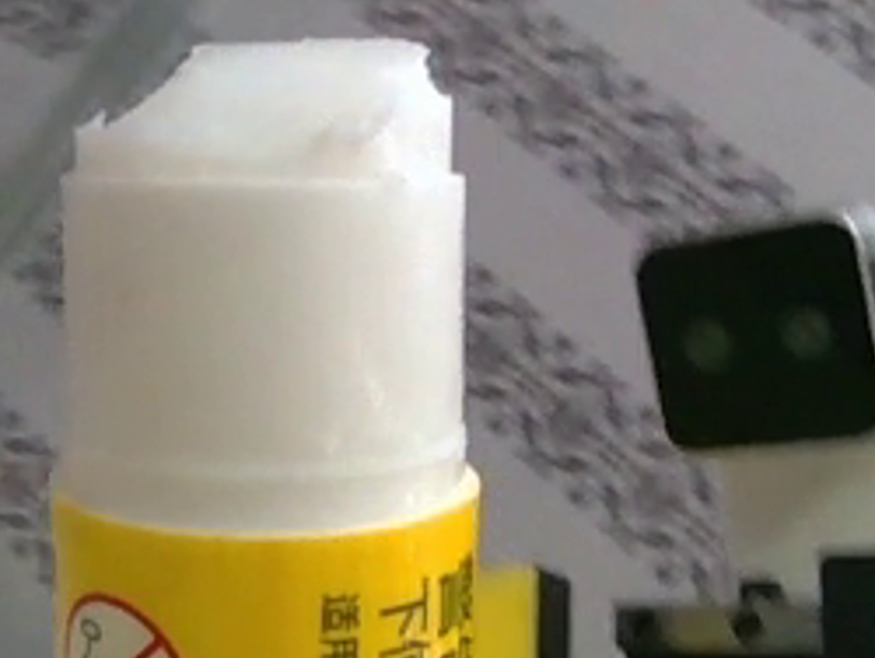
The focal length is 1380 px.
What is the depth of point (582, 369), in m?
0.76
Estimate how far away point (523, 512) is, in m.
0.76
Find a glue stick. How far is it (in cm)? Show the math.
Pixel: (264, 491)
Edge pixels: (57, 572), (470, 572)
Span in pixels = 470 - 57 = 413 px
Actual span ≈ 2.3 cm
Depth = focal length * actual span / span in pixels = 1380 * 2.3 / 413 = 7.7 cm
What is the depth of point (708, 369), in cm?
25.7
